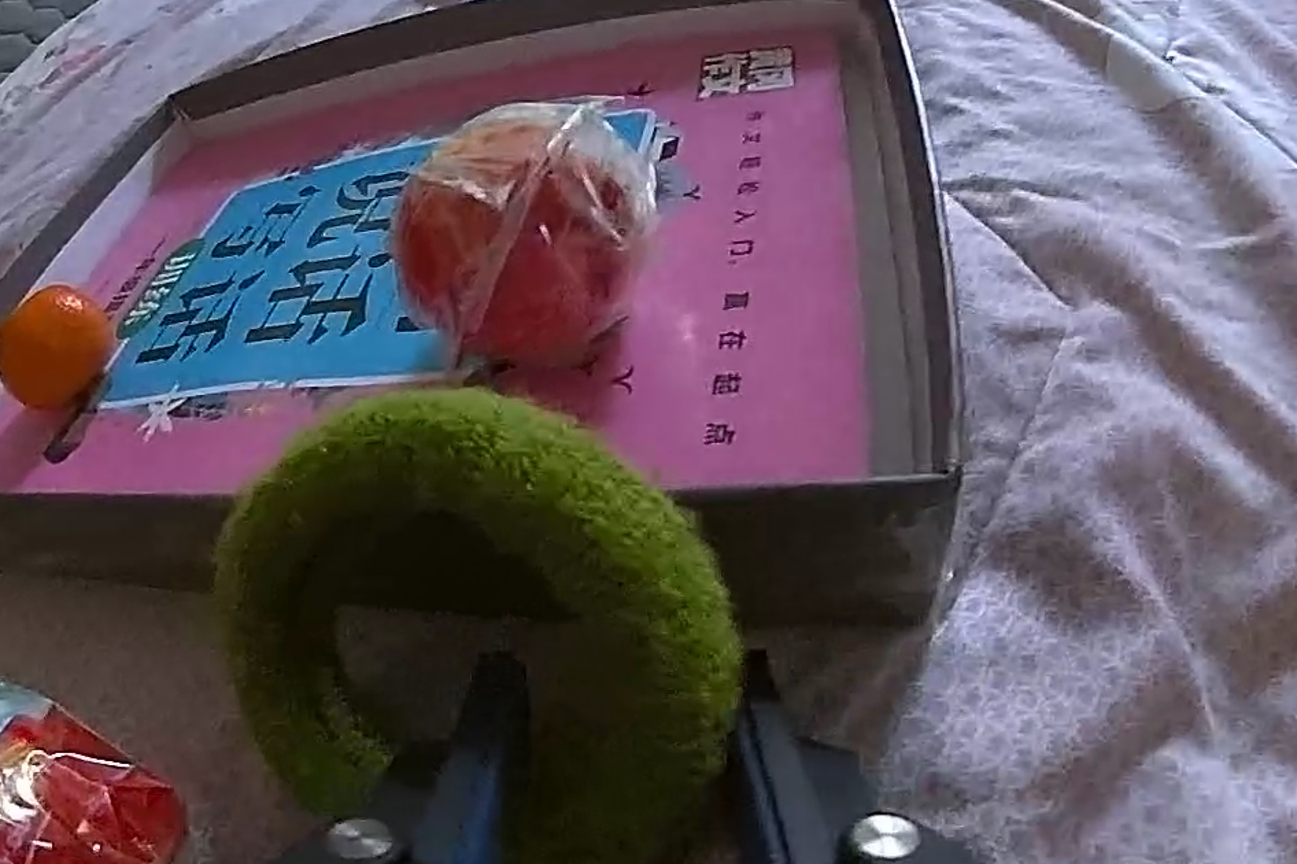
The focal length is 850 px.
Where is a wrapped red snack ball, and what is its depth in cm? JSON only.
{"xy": [531, 235], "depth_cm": 13.6}
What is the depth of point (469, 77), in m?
0.292
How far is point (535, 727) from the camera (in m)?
0.117
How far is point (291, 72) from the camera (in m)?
0.307
